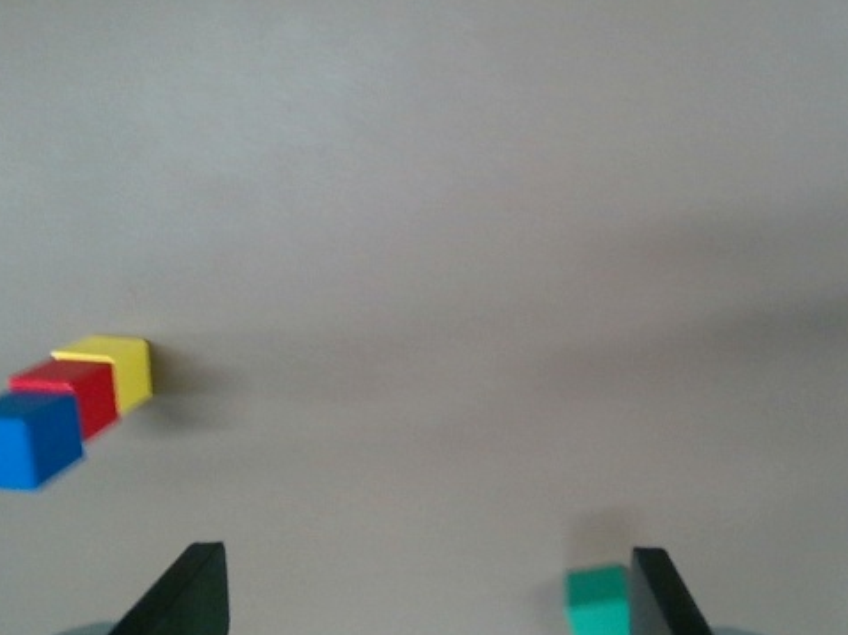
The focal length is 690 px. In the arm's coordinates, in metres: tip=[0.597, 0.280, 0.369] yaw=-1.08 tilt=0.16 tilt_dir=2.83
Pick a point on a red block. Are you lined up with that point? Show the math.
Red block: at (89, 382)
Going straight down, the gripper lands at: (517, 284)
Gap right in the image ~ -0.302 m
Gap up in the image ~ -0.058 m
Image right, in the arm's axes = (cos(yaw), sin(yaw)) = (cos(-1.08), sin(-1.08)) = (0.471, -0.882)
Image up, in the arm's axes = (-sin(yaw), cos(yaw)) = (0.882, 0.471)
Move = gap right * image right + gap up * image up = -0.302 * (0.471, -0.882) + (-0.058) * (0.882, 0.471) = (-0.193, 0.239) m
Target = tip + move = (0.597, 0.280) + (-0.193, 0.239) = (0.404, 0.519) m
Distance to move = sqrt((-0.193)**2 + 0.239**2) = 0.307 m
Lined up (within 0.02 m)? 0.307 >= 0.02, so no
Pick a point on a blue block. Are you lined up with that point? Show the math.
Blue block: at (18, 437)
Going straight down, the gripper lands at: (517, 284)
Gap right in the image ~ -0.301 m
Gap up in the image ~ -0.071 m
Image right, in the arm's axes = (cos(yaw), sin(yaw)) = (cos(-1.08), sin(-1.08)) = (0.471, -0.882)
Image up, in the arm's axes = (-sin(yaw), cos(yaw)) = (0.882, 0.471)
Move = gap right * image right + gap up * image up = -0.301 * (0.471, -0.882) + (-0.071) * (0.882, 0.471) = (-0.204, 0.232) m
Target = tip + move = (0.597, 0.280) + (-0.204, 0.232) = (0.393, 0.512) m
Distance to move = sqrt((-0.204)**2 + 0.232**2) = 0.309 m
Lined up (within 0.02 m)? 0.309 >= 0.02, so no
